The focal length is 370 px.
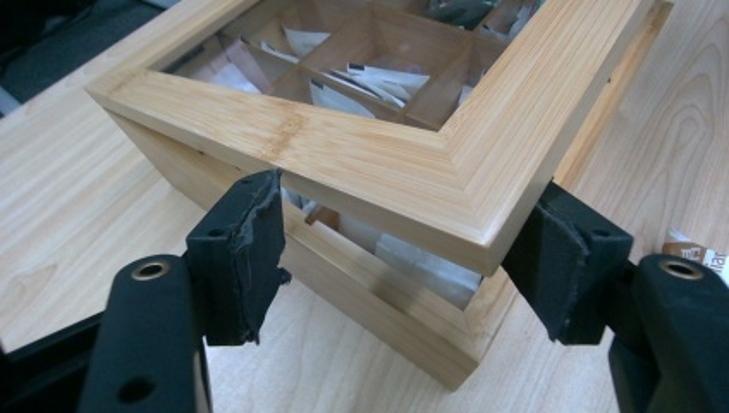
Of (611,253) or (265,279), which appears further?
(265,279)

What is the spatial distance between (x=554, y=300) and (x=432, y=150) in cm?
4.2

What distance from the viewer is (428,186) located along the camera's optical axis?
84 millimetres

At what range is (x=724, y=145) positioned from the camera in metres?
0.239

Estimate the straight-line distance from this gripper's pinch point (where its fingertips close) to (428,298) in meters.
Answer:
0.032

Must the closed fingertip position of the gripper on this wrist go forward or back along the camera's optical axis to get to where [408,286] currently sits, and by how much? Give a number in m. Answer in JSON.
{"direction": "forward", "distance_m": 0.019}

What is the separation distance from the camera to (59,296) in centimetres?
22.7

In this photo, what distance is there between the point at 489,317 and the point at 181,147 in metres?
0.163

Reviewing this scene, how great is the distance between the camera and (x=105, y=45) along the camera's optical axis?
5.212ft

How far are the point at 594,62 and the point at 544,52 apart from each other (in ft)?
0.040

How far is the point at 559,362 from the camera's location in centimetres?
18.1

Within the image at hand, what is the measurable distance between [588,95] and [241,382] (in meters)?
0.194

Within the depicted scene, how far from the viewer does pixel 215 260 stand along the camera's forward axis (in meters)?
0.071

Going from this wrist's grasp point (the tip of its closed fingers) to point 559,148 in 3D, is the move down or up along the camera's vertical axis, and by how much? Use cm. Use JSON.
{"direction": "up", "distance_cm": 2.0}

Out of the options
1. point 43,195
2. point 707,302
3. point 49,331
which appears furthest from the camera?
point 43,195

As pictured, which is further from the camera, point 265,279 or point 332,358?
point 332,358

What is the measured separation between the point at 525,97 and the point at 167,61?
21.0cm

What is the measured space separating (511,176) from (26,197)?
342 mm

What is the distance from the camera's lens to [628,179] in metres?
0.232

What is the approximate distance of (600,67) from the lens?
0.298 feet

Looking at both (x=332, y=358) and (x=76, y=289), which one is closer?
(x=332, y=358)

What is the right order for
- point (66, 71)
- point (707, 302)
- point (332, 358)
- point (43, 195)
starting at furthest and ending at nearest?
1. point (66, 71)
2. point (43, 195)
3. point (332, 358)
4. point (707, 302)

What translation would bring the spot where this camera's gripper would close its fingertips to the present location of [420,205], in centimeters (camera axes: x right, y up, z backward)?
(0.2, 0.7, 3.0)

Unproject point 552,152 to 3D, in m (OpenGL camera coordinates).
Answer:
(0.042, 0.012, -0.083)

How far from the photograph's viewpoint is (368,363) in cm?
18.9

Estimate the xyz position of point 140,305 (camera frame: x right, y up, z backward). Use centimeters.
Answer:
(-3.5, -1.6, -5.8)

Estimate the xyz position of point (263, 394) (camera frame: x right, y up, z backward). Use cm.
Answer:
(-5.0, -9.5, -18.6)
